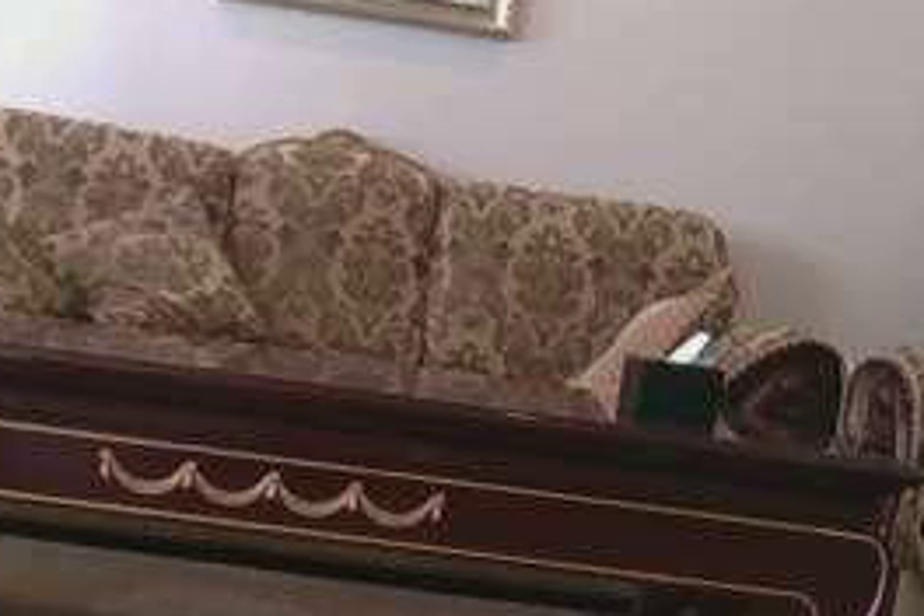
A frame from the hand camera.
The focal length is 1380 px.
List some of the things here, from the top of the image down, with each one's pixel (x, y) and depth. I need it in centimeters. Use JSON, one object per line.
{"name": "floral cushion", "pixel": [330, 232], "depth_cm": 347.7}
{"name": "floral cushion", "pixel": [148, 271], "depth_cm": 325.1}
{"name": "floral cushion", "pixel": [526, 285], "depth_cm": 346.5}

